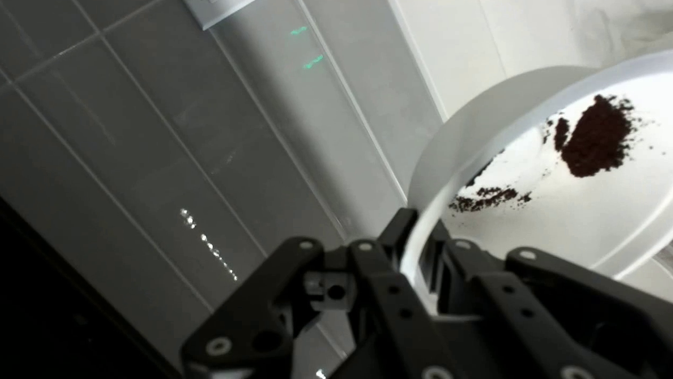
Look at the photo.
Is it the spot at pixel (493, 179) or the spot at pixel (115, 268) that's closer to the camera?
The spot at pixel (493, 179).
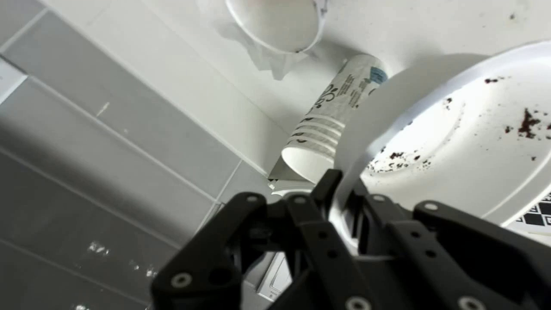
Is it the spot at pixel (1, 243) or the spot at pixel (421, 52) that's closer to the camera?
The spot at pixel (421, 52).
